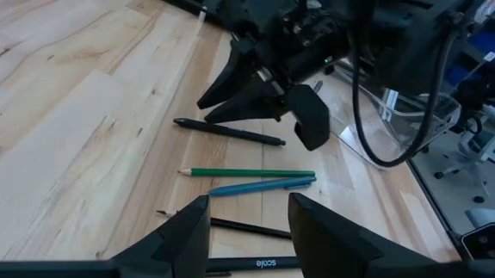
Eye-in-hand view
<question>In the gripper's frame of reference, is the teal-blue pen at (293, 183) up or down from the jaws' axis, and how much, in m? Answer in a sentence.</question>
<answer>The TCP, moving up or down in the gripper's own frame to center on the teal-blue pen at (293, 183), needs to go 0.08 m down.</answer>
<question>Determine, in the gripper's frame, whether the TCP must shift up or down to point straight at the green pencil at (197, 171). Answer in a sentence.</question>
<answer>In the gripper's frame, pointing straight at the green pencil at (197, 171) requires the gripper to move down.</answer>
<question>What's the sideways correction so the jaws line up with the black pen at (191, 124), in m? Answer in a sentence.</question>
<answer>In the left-right direction, the black pen at (191, 124) is displaced from the claw by 0.05 m to the left.</answer>
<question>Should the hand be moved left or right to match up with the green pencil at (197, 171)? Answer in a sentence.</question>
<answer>To grasp the green pencil at (197, 171), the jaws have to slide left.</answer>
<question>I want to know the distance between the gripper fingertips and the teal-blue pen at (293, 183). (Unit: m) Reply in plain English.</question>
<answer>Straight-line range from the fingertips to the teal-blue pen at (293, 183): 0.22 m.</answer>
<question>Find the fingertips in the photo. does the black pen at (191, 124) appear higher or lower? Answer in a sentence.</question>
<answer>The black pen at (191, 124) is higher in the photo.</answer>
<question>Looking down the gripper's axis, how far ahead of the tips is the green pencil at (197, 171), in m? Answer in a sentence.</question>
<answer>The approach-axis offset between the TCP and the green pencil at (197, 171) is 0.16 m.</answer>
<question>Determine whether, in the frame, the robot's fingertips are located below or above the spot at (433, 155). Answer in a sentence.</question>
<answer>In the frame, the robot's fingertips are below the spot at (433, 155).</answer>
